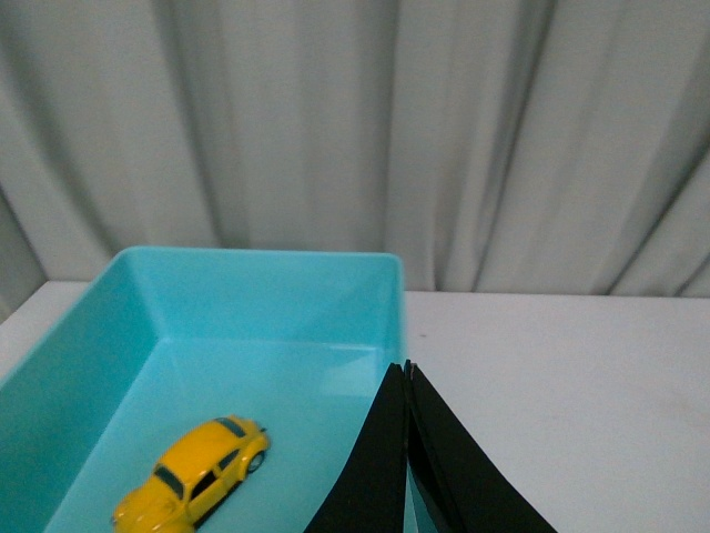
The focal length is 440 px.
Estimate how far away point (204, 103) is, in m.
0.380
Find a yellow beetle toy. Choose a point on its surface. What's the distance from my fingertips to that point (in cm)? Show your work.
Where the fingertips would meet: pixel (393, 366), depth: about 10.2 cm
Yellow beetle toy: pixel (192, 476), depth: about 26.6 cm
Ahead = object depth - fingertip depth = 26.6 - 10.2 = 16.4 cm
Right of the fingertips: about -10.7 cm
Down from the fingertips: about 10.2 cm
Straight-line distance = sqrt(ahead^2 + right^2 + down^2) = sqrt(16.4^2 + (-10.7)^2 + 10.2^2) = 22.1 cm
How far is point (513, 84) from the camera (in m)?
0.357
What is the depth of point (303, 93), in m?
0.356
